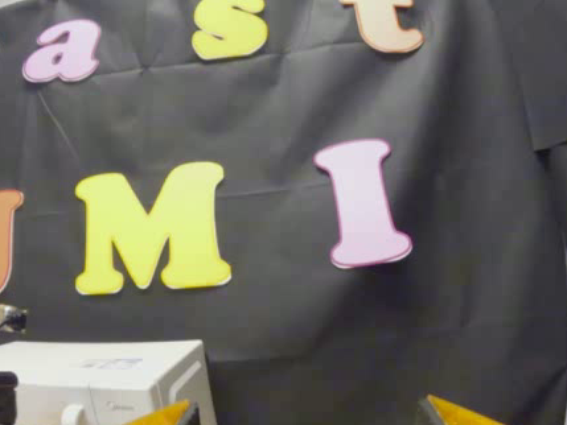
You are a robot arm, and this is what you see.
How far away does point <497, 228> sit from the point where this was shot in mm?
Answer:
796 mm or so.
How far into the scene is point <194, 33>, counting from the camera in mm?
Answer:
Close to 953 mm.
From point <528, 230>, how far is point <286, 238> in mm?
Answer:
Just about 508 mm.
Please identify which of point <528, 230> and point <17, 370> is nearest the camera.
Answer:
I'd say point <17, 370>.
